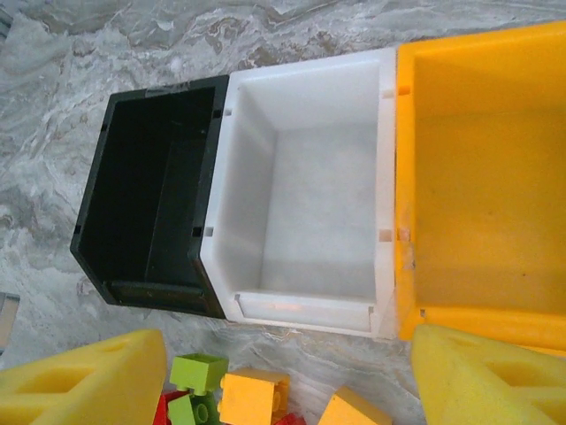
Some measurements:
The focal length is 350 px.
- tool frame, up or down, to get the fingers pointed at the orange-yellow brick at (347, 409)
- down
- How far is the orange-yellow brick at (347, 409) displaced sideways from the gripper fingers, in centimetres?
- right: 3.8 cm
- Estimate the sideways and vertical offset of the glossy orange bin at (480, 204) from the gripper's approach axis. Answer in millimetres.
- right: 139 mm, down: 26 mm
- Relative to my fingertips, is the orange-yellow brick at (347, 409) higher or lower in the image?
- lower
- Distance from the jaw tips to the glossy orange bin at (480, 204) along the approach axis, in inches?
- 6.0 in
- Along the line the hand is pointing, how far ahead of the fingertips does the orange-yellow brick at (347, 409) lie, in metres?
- 0.071 m
